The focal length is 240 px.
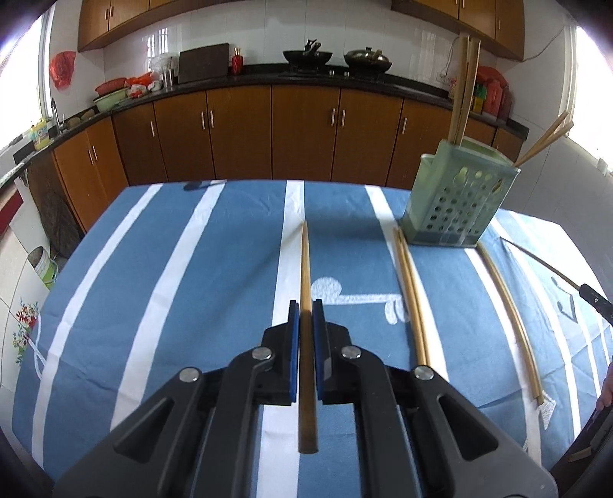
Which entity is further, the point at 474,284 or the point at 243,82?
the point at 243,82

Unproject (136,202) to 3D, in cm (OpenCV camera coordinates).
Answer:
(-29.8, -8.3, 33.0)

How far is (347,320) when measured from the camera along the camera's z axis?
0.208m

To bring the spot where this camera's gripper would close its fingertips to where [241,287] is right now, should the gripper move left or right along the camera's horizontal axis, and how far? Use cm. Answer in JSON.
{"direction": "left", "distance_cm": 6.4}

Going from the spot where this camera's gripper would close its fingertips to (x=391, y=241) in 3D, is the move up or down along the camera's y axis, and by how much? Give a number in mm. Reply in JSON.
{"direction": "up", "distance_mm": 46}

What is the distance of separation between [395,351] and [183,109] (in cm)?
152.4

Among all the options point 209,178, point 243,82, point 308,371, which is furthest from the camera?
point 209,178

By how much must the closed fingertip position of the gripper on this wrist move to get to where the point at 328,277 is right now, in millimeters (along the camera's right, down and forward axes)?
(24, -7, 114)

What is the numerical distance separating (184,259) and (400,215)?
1.002 feet

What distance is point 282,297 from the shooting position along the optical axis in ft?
0.729

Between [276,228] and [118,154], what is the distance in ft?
5.672

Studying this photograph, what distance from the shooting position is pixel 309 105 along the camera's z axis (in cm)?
113.6

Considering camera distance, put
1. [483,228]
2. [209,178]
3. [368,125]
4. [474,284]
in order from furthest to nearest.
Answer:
1. [209,178]
2. [368,125]
3. [483,228]
4. [474,284]

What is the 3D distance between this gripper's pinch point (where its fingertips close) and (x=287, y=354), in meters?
0.054

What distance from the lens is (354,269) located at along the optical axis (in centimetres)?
25.4

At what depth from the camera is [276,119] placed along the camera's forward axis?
3.907 ft

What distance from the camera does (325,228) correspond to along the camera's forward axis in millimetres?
303

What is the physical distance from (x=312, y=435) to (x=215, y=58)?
201.0 centimetres

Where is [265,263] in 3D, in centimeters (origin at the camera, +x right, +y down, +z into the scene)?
(-4.4, 1.4, 25.3)

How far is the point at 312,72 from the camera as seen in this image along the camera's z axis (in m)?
1.171

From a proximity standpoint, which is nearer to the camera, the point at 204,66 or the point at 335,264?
the point at 335,264

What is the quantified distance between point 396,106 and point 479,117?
2.106 feet

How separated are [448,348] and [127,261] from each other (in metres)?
0.378

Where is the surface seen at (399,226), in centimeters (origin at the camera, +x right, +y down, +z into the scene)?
(13.0, -3.3, 30.9)

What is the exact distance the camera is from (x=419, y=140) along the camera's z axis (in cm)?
125.5

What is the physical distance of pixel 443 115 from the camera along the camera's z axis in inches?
44.04

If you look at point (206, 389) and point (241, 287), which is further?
point (241, 287)
